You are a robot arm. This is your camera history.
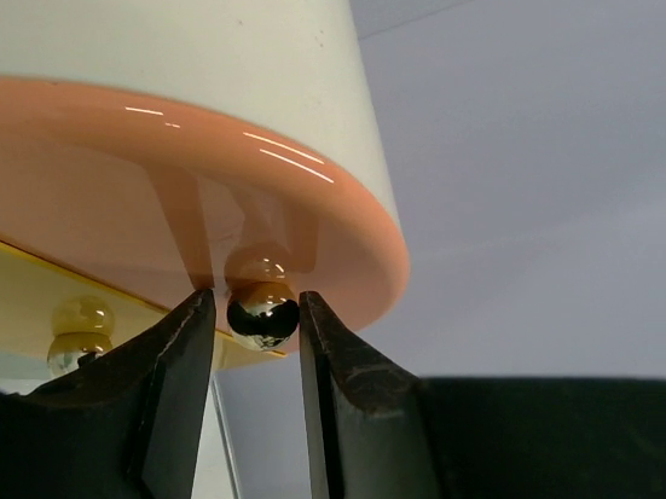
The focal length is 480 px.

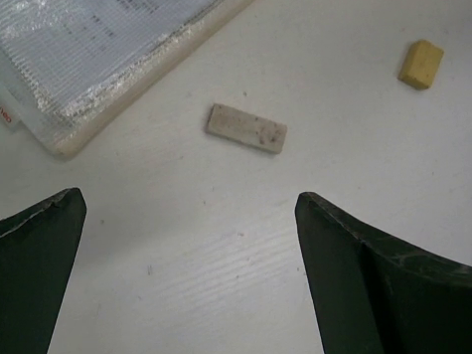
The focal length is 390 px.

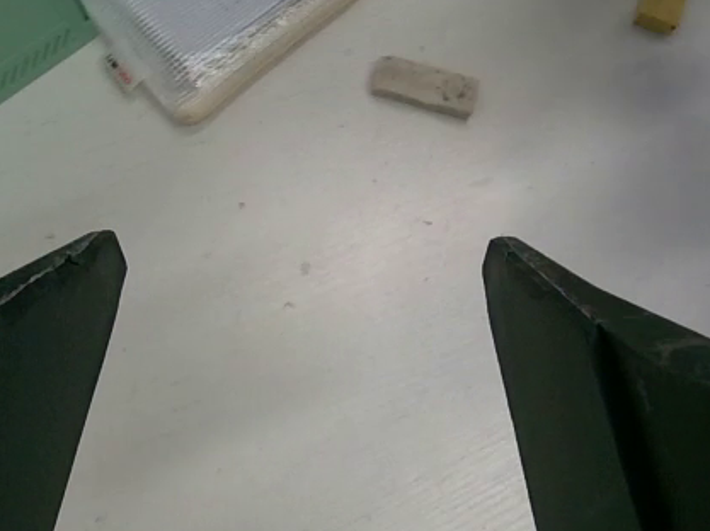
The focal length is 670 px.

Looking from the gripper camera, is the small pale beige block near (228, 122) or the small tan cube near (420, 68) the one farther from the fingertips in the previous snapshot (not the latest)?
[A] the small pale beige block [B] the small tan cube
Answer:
B
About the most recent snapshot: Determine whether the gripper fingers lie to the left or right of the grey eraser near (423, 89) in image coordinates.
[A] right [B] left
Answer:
B
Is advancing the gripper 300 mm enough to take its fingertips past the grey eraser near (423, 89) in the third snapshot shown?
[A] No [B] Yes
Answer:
B
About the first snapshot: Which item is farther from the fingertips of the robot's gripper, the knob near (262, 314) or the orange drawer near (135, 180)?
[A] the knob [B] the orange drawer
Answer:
B
